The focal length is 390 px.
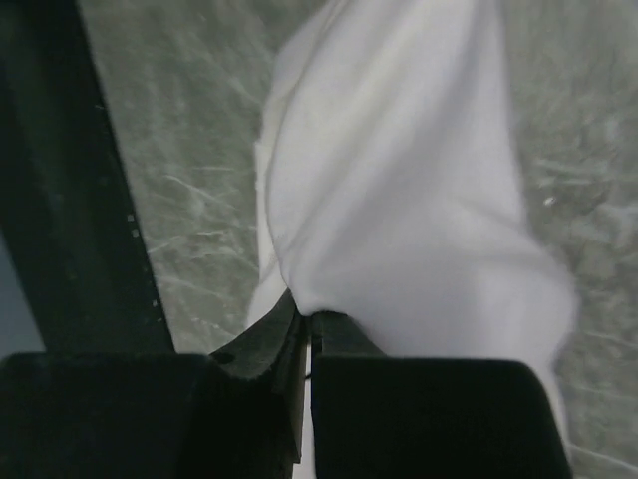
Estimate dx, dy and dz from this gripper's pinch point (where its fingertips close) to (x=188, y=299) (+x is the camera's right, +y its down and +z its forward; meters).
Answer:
(-0.092, 0.025, 0.127)

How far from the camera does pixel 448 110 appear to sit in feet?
0.620

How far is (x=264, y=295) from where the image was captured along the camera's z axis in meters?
0.260

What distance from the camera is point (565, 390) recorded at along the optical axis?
0.228m

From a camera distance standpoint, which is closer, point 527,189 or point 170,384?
point 170,384

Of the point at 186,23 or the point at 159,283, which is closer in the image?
the point at 186,23

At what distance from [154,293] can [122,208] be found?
0.212ft

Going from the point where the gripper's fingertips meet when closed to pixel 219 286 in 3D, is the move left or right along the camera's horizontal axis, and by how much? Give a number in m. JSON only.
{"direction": "left", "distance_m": 0.068}

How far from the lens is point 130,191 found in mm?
264

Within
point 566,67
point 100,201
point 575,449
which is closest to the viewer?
point 566,67

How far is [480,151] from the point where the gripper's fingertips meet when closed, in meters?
0.115

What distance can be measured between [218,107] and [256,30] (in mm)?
49

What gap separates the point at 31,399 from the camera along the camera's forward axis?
1.23 inches

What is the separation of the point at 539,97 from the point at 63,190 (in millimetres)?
305

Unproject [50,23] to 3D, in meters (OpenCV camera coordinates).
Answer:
(-0.175, -0.135, 0.244)

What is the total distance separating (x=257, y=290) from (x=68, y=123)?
0.555ft

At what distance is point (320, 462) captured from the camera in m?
0.029

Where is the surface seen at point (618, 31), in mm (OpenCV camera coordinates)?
(135, -96, 179)

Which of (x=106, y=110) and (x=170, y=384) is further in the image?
(x=106, y=110)

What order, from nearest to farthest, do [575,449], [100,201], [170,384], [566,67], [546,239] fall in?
1. [170,384]
2. [566,67]
3. [546,239]
4. [575,449]
5. [100,201]

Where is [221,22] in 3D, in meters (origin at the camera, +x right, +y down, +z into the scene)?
(-0.060, -0.123, 0.221)

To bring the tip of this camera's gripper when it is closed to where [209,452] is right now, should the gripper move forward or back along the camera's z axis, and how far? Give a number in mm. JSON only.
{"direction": "back", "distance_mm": 114}

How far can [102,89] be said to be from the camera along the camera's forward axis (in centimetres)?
25.0

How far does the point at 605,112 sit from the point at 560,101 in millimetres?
21

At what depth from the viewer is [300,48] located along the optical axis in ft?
0.698

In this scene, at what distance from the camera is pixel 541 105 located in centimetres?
19.4

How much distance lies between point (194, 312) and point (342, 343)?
0.220 metres
